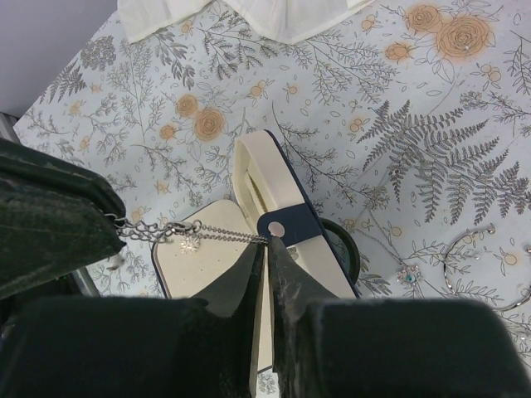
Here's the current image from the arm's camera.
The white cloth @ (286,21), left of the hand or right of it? right
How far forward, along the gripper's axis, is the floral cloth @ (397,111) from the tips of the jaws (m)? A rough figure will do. approximately 0.18 meters
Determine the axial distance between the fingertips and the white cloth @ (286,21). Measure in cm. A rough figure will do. approximately 29 centimeters
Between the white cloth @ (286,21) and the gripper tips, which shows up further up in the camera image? the white cloth @ (286,21)
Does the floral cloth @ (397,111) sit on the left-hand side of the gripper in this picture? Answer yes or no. no
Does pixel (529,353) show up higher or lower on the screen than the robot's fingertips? lower
